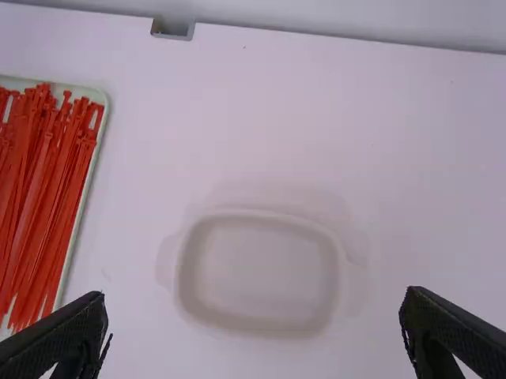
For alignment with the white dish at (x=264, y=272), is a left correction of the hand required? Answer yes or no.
No
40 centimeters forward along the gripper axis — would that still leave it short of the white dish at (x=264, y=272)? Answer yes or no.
No
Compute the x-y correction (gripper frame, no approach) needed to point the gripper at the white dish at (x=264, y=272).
Right by 1.1 centimeters and down by 18.6 centimeters
